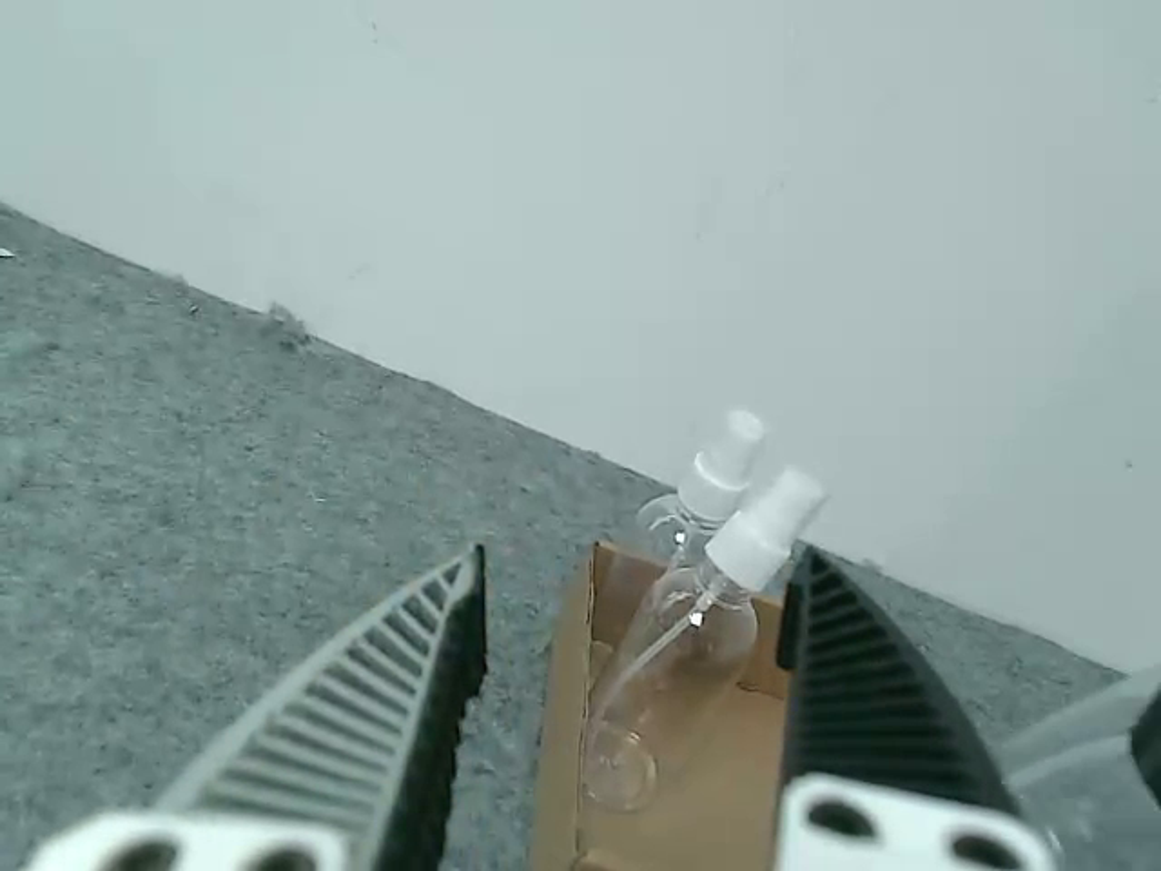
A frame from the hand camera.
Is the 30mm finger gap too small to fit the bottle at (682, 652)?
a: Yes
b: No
a
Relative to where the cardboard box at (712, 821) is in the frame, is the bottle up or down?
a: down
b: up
b
